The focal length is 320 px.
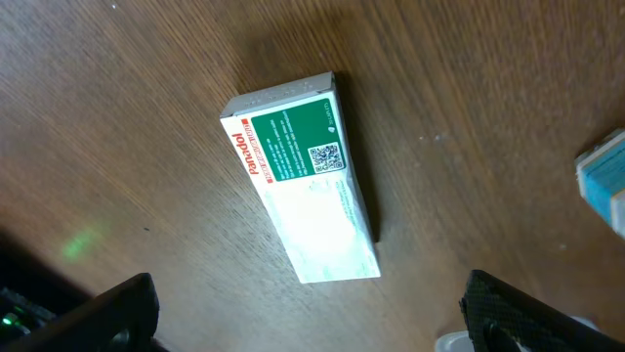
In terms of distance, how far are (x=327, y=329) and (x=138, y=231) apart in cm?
17.4

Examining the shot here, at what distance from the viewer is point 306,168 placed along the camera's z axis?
14.6 centimetres

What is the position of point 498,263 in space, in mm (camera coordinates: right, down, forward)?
(124, 58, 210)

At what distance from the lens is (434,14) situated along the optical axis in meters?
0.13

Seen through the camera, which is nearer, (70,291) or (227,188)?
(227,188)

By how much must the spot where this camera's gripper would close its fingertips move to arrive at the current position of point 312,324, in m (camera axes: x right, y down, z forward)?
(0.000, 0.093, 0.178)

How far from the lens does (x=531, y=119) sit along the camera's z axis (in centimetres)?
15.3

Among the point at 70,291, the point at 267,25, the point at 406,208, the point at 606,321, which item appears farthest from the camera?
the point at 70,291

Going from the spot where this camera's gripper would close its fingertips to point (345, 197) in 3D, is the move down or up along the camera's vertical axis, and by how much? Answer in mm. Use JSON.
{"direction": "up", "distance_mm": 24}

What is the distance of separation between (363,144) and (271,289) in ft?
0.48

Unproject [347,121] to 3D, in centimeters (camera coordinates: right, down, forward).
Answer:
(1.7, -2.8, 16.2)

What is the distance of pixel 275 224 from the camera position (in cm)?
17.1

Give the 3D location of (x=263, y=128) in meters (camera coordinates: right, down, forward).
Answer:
(-0.022, -0.021, 0.136)

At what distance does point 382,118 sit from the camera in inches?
6.32

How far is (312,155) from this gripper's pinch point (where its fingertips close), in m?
0.06

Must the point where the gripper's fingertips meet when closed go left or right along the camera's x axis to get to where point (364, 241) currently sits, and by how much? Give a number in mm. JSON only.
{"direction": "right", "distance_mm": 29}

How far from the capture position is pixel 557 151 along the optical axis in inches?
6.34

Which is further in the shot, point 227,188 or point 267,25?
point 227,188

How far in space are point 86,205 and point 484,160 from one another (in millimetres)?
254

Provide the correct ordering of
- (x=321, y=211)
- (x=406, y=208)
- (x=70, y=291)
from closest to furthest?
1. (x=321, y=211)
2. (x=406, y=208)
3. (x=70, y=291)

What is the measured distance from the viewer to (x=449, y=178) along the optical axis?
17.7 centimetres

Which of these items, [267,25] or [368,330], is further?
[368,330]

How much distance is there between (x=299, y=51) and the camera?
144mm

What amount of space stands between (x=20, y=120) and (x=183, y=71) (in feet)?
0.36

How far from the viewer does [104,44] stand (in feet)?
0.50

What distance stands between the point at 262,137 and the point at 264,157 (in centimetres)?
1.0

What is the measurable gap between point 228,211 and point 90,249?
129mm
